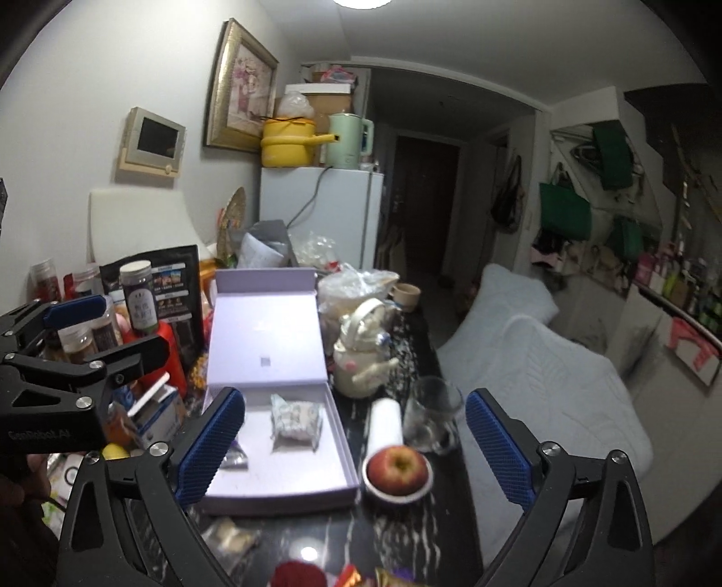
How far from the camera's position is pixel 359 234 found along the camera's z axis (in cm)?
112.0

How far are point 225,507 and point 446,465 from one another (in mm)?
349

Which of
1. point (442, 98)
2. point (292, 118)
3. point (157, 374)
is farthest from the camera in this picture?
point (442, 98)

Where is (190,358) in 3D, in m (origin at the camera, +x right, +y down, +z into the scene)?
(-0.354, 0.108, 0.516)

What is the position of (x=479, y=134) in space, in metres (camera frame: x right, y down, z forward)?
(1.479, -2.061, 2.587)

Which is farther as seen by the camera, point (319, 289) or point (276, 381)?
point (319, 289)

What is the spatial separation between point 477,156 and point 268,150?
3.007 m

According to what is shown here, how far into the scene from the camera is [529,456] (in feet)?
0.214

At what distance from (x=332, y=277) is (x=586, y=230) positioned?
1.834m

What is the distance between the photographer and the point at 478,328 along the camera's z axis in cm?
91.8

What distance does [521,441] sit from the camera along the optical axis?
0.073 m

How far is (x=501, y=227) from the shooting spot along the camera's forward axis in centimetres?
213.0

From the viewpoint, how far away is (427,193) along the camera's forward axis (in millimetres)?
3546

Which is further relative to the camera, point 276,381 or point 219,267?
point 219,267

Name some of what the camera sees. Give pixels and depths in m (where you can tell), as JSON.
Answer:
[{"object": "glass mug", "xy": [431, 418]}, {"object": "open lilac box", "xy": [336, 445], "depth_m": 0.416}, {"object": "pale wrapped soft packet", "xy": [296, 420], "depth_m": 0.410}, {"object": "white roll", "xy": [386, 427], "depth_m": 0.441}, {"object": "clear snack packet", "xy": [230, 538]}, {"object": "small dish", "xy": [399, 498], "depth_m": 0.289}]

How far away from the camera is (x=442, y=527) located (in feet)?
0.951

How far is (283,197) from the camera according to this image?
1061mm

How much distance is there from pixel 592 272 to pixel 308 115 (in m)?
2.264
